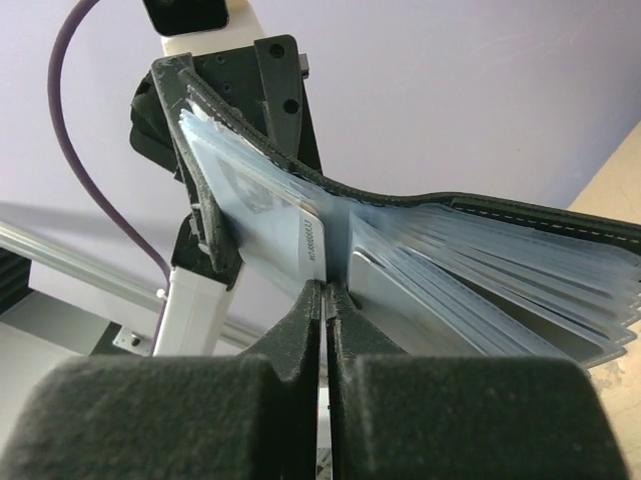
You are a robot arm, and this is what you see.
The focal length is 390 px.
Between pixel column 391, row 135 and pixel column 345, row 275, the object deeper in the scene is pixel column 391, row 135.
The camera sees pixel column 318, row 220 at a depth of 138 millimeters.
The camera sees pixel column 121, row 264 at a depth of 728 millimeters.
